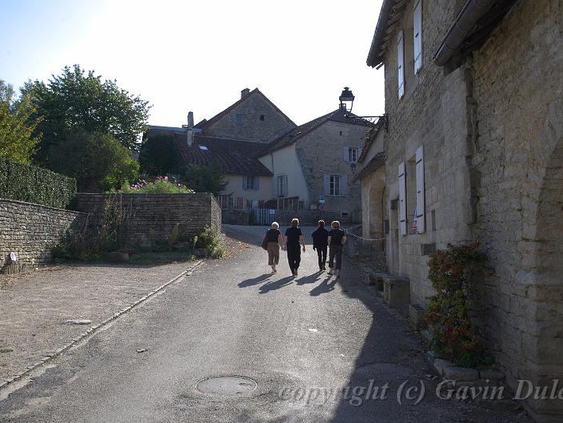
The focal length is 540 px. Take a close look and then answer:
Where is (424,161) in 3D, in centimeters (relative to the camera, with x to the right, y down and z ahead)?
(228, -79, 864)

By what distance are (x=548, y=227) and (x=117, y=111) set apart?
26434mm

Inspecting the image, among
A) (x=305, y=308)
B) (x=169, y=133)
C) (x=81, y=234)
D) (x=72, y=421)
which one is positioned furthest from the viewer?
(x=169, y=133)

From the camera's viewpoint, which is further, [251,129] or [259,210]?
[251,129]

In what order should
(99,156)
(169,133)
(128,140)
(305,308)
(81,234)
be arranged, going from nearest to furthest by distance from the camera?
(305,308) < (81,234) < (99,156) < (128,140) < (169,133)

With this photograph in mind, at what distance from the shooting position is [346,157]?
120 feet

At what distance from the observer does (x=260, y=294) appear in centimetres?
1126

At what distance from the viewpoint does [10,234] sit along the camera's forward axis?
1339 cm

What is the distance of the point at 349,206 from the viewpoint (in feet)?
117

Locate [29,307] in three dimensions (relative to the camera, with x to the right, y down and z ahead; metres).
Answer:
(-4.34, 1.65, 9.34)

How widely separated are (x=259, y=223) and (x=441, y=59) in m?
25.2

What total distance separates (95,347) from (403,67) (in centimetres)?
725

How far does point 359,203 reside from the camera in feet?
115

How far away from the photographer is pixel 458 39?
5569 millimetres

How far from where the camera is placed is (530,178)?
479 centimetres

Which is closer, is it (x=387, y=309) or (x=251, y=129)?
(x=387, y=309)

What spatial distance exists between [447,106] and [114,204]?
14.0m

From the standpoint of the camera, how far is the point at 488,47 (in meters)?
5.78

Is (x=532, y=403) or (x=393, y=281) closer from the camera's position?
(x=532, y=403)

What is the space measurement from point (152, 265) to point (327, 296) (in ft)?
22.6

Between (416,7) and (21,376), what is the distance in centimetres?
794

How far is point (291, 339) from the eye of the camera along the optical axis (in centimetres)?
751

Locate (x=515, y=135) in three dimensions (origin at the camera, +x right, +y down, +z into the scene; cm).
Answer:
(221, -72, 511)
